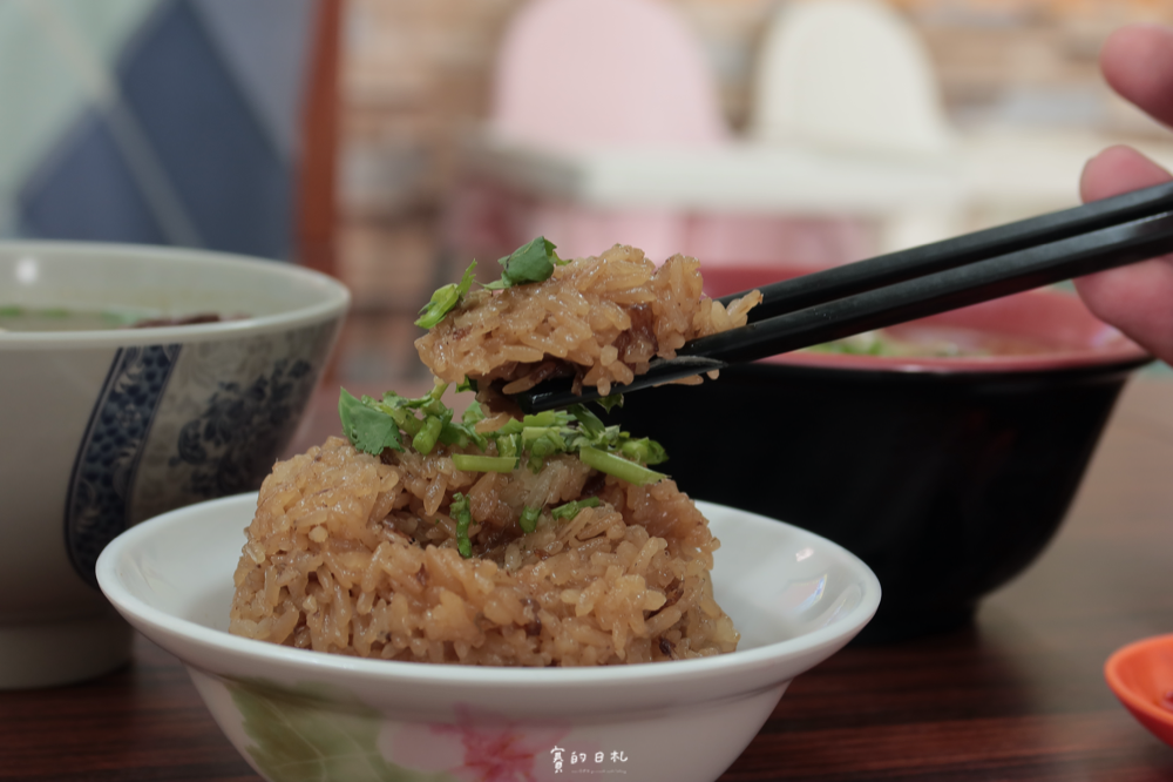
Question: Depth to the chopped green onion located at <618, 466>, please. Answer in centimetres. Digits only.
Answer: 30.4

Question: Depth reading at the floral pattern bowl located at <473, 700> in centimetres? Digits only.
Answer: 25.1

Question: Which sits in front relative to the camera, the white bowl rim located at <472, 674> or the point at <947, 551>?
Answer: white bowl rim located at <472, 674>

Question: Give me the depth of the point at <412, 624>. Answer in centimetres. Digits only.
Answer: 27.5

Question: Tell me how far into the scene the point at <495, 525> sits, measured from the camera. Answer in centimetres. Digits only.
Answer: 30.1

